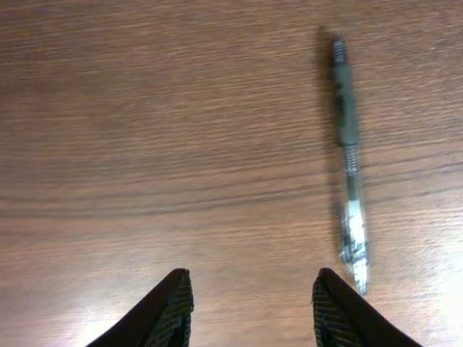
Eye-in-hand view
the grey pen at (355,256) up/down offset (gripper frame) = down 45 mm
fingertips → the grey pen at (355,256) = 96 mm
